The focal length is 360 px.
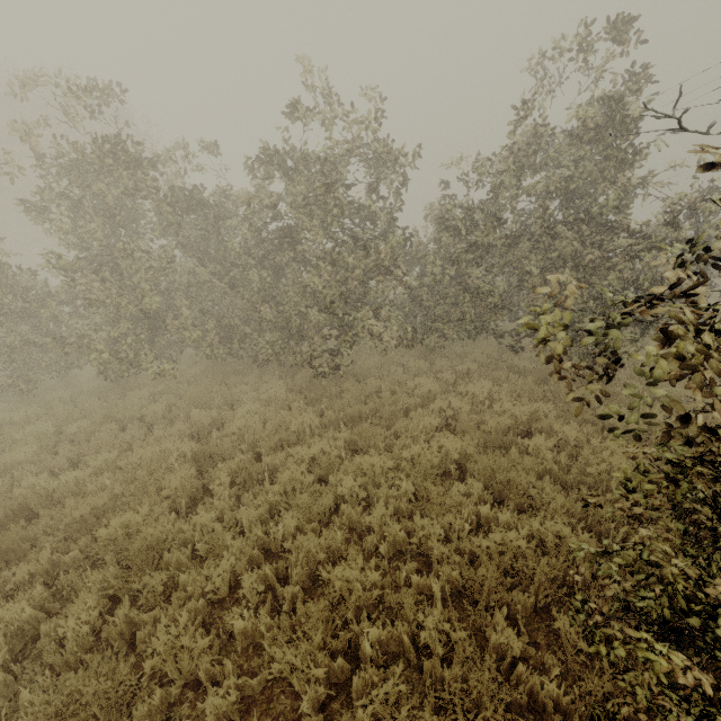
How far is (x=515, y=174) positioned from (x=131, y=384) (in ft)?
37.0

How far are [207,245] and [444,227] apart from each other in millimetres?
6724

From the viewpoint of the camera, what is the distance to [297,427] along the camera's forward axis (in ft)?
24.7

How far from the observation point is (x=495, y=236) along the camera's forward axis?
7645 mm

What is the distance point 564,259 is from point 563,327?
22.0ft

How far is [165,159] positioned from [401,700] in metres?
12.4

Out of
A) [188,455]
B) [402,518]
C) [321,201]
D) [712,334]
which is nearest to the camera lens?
[712,334]

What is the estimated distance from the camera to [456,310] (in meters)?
9.54

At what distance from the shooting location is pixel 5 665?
3.89m

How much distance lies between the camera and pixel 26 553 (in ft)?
17.6

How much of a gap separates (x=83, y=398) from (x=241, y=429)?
5652mm

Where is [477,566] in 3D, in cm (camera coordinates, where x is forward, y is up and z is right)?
(441, -252, 143)

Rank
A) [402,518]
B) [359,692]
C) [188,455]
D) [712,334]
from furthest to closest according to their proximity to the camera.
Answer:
[188,455]
[402,518]
[359,692]
[712,334]

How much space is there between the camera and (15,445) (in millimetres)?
7840

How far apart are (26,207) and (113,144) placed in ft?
9.06

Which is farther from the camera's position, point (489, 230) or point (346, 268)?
point (346, 268)

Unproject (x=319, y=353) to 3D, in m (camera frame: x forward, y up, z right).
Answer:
(9.30, 0.19, -1.06)

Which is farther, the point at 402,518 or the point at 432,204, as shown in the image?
the point at 432,204

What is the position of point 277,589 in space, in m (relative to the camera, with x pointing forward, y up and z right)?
(4.31, -2.74, -0.99)

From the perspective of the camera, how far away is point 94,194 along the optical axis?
8047mm

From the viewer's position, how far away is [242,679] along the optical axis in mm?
3381

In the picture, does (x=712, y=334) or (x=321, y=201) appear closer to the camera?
(x=712, y=334)

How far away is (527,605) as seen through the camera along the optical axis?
3910 millimetres
